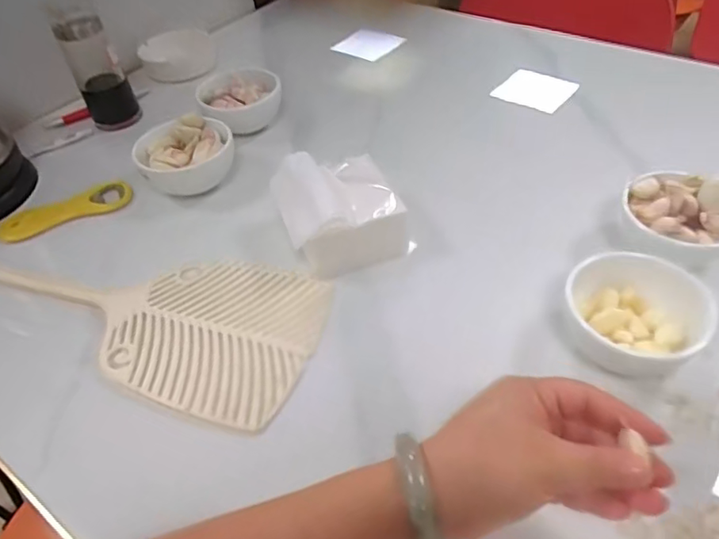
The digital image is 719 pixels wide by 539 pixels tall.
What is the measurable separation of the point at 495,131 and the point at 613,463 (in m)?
0.455

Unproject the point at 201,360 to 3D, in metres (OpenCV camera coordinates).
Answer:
(-0.122, 0.070, 0.429)

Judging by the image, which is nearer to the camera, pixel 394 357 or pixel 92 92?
pixel 394 357

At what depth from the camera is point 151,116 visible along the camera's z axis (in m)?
0.723

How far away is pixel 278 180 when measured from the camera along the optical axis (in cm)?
49.5

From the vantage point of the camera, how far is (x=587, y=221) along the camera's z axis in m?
0.498

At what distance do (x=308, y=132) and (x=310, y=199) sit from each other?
0.690ft

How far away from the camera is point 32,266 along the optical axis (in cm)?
65.4

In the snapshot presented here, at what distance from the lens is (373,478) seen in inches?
10.83

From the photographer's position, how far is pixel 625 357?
369mm

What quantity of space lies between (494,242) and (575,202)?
0.100 meters

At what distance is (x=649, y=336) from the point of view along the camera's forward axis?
373mm

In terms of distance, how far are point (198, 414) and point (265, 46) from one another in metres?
0.675

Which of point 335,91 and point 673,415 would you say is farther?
point 335,91

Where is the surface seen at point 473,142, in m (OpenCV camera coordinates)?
(0.131, -0.146, 0.631)

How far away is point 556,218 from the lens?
50.7cm

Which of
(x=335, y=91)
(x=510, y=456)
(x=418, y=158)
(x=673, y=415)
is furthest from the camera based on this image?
(x=335, y=91)

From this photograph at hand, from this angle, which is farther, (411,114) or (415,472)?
(411,114)

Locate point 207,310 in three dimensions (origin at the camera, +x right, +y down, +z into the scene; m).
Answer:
(-0.128, 0.034, 0.466)

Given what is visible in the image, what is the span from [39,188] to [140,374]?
1.135 feet

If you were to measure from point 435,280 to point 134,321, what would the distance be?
0.814 feet

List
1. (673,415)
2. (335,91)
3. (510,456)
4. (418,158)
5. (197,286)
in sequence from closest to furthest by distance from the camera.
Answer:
(510,456)
(673,415)
(197,286)
(418,158)
(335,91)

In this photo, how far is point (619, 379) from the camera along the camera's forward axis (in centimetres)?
38.0
